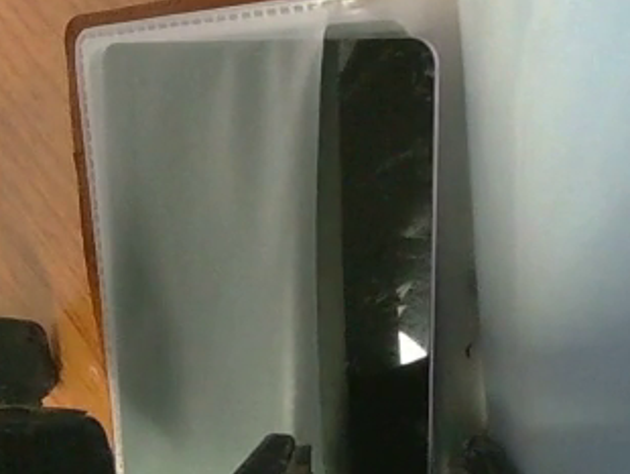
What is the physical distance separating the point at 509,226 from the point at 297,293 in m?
0.031

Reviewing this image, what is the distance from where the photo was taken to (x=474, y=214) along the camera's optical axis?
0.085 metres

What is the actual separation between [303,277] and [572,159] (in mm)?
38

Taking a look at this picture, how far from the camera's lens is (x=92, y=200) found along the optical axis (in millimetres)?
141

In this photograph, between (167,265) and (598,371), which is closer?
(598,371)

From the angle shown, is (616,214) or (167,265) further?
(167,265)

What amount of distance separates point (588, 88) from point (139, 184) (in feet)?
0.240

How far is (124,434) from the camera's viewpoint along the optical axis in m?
0.138

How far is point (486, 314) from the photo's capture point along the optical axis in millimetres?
86

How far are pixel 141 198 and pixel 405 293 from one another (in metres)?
0.052

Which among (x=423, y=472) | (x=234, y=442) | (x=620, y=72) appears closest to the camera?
(x=620, y=72)

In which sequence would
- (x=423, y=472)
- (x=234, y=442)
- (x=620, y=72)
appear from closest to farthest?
(x=620, y=72), (x=423, y=472), (x=234, y=442)

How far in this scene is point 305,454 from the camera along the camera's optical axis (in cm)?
9.4

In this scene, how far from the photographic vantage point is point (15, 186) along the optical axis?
16.9 centimetres

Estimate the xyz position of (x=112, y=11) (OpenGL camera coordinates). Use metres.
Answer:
(-0.035, 0.039, -0.139)

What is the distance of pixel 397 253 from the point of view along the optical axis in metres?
0.090

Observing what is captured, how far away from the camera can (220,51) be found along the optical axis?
0.106 m

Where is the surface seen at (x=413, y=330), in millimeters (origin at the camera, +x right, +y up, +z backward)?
(11, -11, -91)

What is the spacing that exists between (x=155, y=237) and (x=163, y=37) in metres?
0.030

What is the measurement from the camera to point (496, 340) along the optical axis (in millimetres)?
86

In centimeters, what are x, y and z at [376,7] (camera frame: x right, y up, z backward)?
(0.7, 2.6, -9.0)

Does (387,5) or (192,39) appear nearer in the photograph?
(387,5)

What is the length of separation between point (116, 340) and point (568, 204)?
8.5 centimetres
